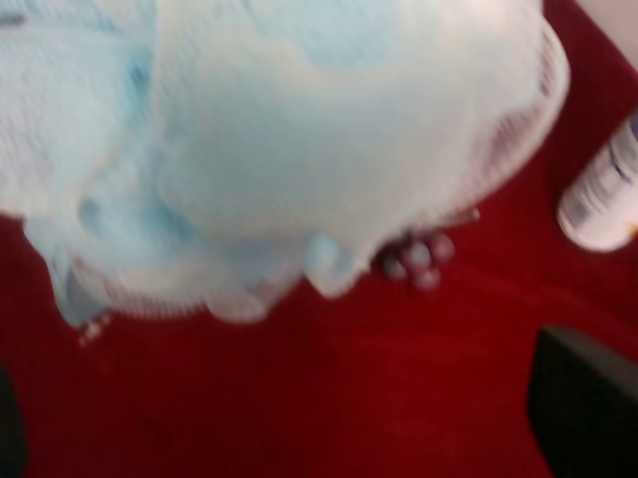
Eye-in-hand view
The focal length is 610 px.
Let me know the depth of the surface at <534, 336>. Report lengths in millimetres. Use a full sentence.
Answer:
From the viewpoint of this photo, the surface at <534, 336> is 376 millimeters away.
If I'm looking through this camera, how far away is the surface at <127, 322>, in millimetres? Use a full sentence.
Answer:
The depth of the surface at <127, 322> is 370 millimeters.
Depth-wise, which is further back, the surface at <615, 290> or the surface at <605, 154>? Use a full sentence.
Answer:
Between the surface at <615, 290> and the surface at <605, 154>, the greater distance from the camera belongs to the surface at <615, 290>.
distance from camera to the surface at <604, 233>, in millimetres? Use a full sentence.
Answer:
In this image, the depth of the surface at <604, 233> is roughly 380 millimeters.
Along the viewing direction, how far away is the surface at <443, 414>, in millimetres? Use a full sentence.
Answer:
Relative to the camera, the surface at <443, 414> sits at a depth of 354 millimeters.
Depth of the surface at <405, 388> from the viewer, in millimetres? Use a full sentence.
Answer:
Judging by eye, the surface at <405, 388> is 360 millimeters from the camera.
